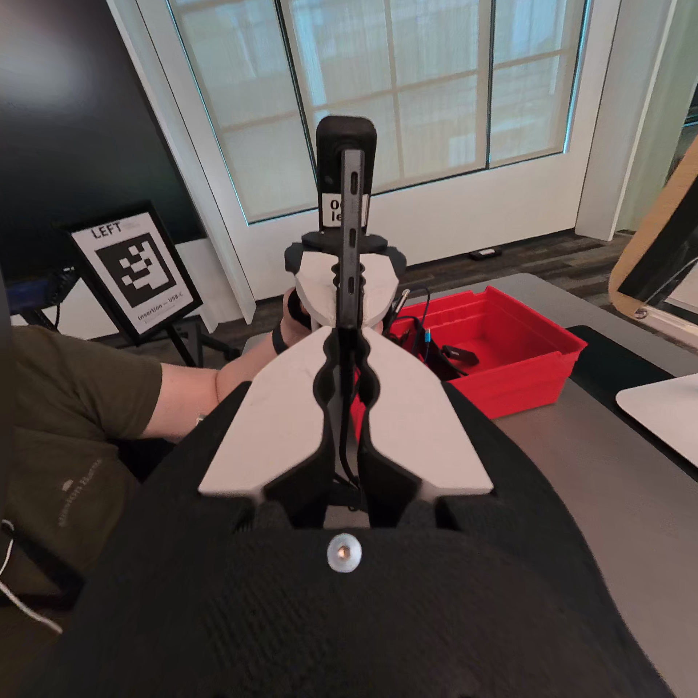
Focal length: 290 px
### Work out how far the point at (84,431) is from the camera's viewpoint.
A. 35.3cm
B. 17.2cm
A

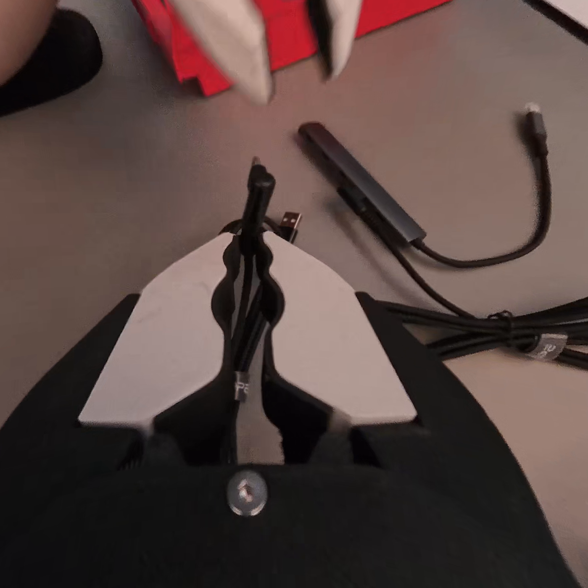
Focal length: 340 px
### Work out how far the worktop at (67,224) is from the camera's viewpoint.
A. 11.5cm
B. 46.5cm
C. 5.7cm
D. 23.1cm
D

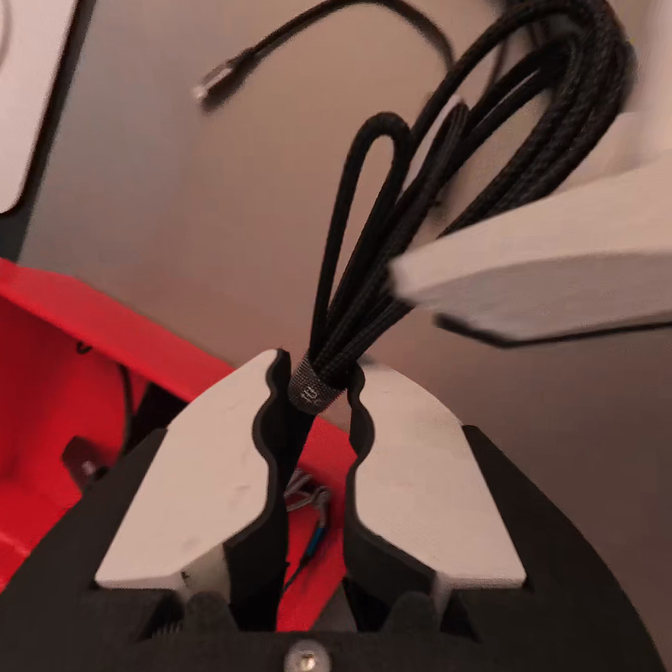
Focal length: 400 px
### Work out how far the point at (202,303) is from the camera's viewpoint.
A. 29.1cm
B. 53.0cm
A

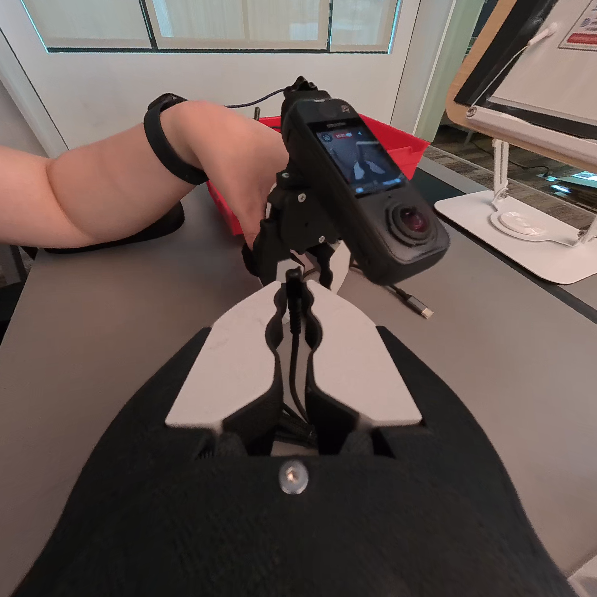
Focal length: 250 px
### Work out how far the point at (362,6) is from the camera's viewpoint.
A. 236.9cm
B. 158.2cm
A

